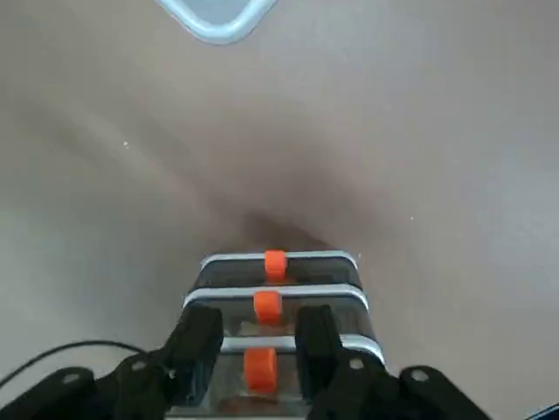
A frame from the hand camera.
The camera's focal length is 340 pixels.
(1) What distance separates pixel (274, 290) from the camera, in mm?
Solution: ~231 millimeters
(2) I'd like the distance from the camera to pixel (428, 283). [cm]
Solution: ~28.7 centimeters
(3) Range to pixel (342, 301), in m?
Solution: ~0.224 meters
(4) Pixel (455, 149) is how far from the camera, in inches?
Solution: ~9.6 inches
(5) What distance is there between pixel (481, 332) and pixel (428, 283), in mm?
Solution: ~77 millimeters
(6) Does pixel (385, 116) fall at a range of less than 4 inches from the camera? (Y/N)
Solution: N
